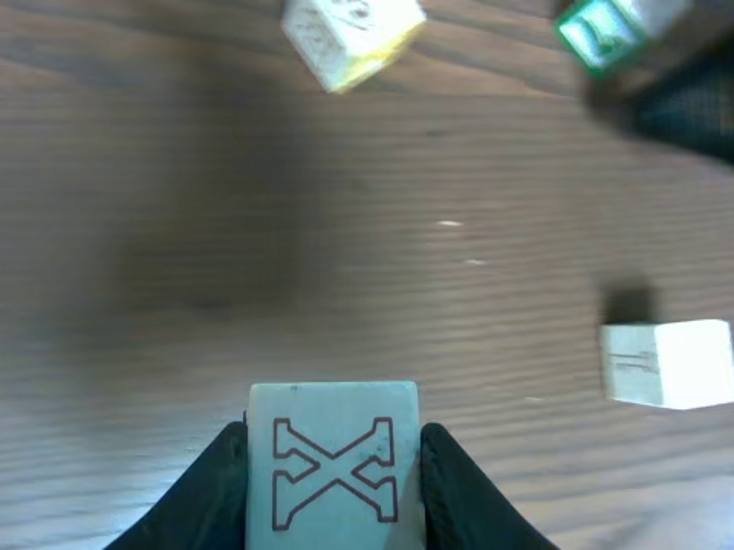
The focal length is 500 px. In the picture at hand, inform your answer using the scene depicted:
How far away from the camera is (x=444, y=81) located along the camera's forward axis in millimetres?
200

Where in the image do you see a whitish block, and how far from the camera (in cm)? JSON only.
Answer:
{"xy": [332, 465], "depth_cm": 8.3}

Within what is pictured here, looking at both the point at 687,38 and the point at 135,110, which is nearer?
the point at 135,110

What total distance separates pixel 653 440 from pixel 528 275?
0.09 m

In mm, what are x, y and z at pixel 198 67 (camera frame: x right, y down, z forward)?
(-59, -72, 168)

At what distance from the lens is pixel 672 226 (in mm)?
232

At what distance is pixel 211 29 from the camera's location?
0.17 metres

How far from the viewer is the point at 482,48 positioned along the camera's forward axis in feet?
0.68

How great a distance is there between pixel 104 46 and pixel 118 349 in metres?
0.10

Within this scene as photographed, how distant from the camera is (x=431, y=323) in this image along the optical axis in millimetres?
188

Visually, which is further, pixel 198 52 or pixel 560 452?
pixel 560 452

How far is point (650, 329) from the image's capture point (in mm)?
190

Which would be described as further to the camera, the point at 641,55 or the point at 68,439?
the point at 641,55

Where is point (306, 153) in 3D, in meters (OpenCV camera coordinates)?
(-0.022, -0.044, 0.178)

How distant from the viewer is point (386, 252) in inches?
7.26

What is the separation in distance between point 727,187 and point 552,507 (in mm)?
172

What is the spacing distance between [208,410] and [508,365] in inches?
4.46

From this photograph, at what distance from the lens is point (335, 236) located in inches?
7.03
